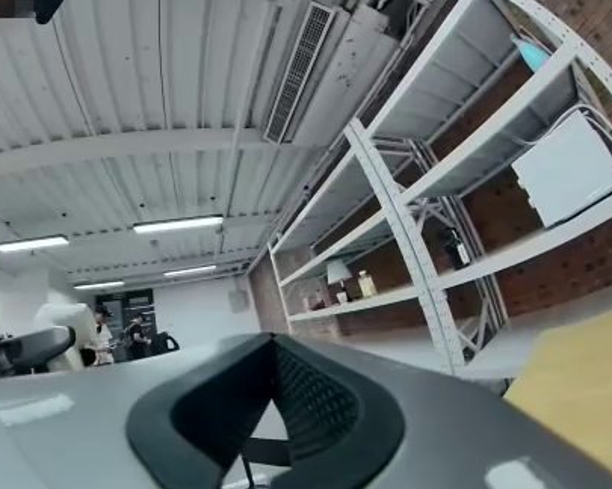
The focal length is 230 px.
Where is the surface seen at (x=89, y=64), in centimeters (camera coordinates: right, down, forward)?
(-143.7, -120.8, 84.8)

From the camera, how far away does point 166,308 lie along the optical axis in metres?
4.91

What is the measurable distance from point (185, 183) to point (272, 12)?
2.09 metres

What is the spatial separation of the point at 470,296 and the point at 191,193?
10.210 feet

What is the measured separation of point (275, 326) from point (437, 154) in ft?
15.52

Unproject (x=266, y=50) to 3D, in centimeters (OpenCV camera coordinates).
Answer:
(-25.9, -144.8, 134.1)

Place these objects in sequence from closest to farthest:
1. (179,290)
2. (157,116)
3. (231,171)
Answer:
1. (157,116)
2. (231,171)
3. (179,290)

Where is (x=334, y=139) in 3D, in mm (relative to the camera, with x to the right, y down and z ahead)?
(304, -1041, 2139)

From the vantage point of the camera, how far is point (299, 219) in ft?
6.55

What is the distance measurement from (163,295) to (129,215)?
304.6 centimetres

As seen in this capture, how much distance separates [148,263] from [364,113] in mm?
4933

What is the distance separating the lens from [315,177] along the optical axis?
8.896 ft

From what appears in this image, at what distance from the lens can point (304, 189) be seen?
1.95 m

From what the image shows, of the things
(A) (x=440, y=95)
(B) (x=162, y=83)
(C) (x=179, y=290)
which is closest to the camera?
(A) (x=440, y=95)

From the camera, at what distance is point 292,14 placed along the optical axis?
3.691 ft

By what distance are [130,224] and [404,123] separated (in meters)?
3.63

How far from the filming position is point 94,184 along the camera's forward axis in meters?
1.86

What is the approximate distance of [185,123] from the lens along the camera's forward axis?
1699 mm

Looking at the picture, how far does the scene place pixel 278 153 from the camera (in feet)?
8.46

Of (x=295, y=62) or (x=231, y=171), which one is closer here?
(x=295, y=62)

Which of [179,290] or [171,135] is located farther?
[179,290]

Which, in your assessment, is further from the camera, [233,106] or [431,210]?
[233,106]

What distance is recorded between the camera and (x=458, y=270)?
85.6 centimetres
